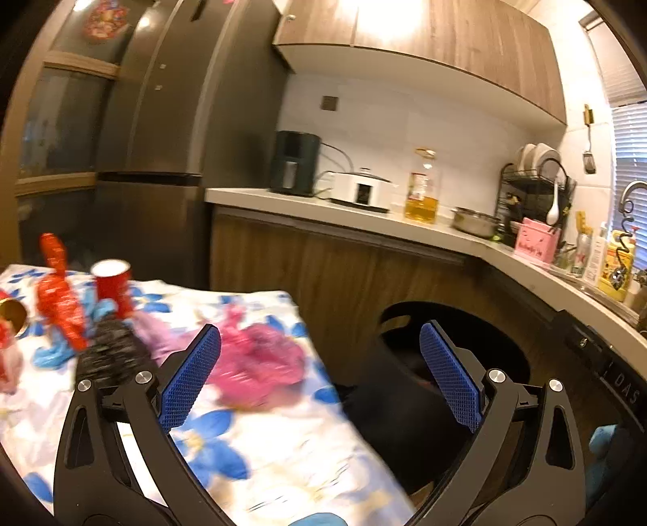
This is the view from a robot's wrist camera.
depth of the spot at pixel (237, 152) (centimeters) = 94
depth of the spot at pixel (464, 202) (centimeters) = 118
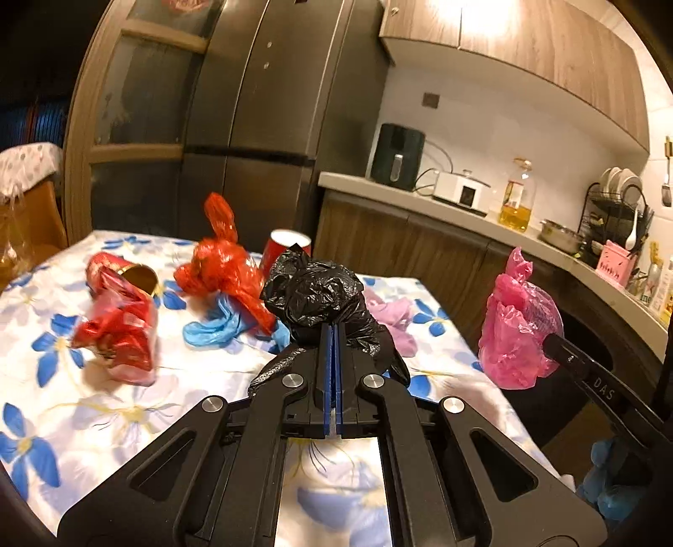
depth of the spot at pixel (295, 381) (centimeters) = 8
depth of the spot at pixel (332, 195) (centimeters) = 92
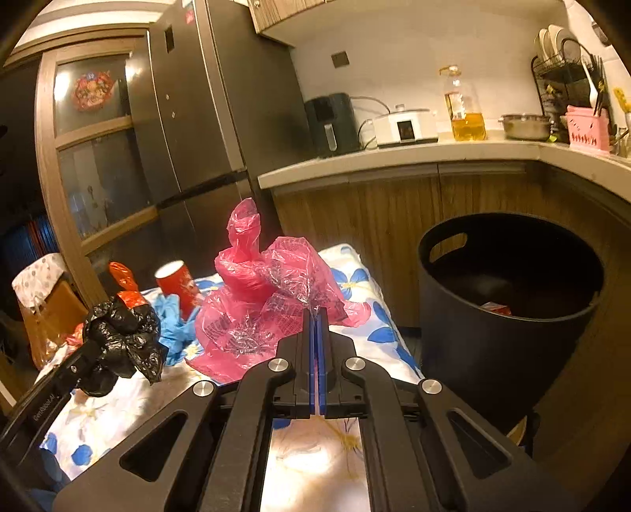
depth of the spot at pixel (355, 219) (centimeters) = 82
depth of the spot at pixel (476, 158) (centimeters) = 53
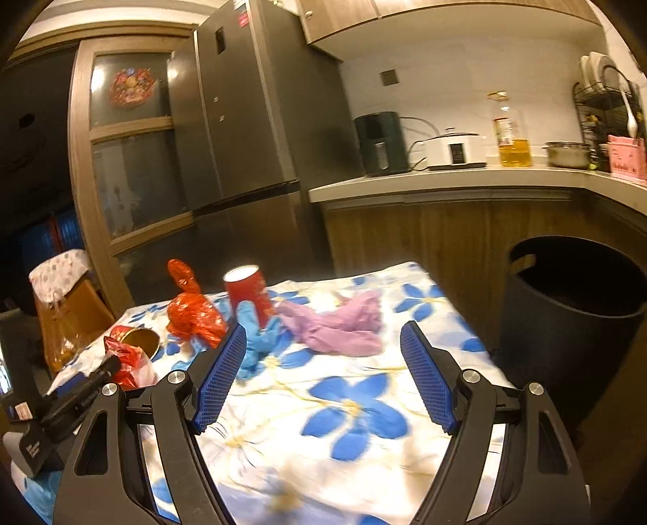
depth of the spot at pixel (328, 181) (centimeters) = 103
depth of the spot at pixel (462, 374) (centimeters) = 7
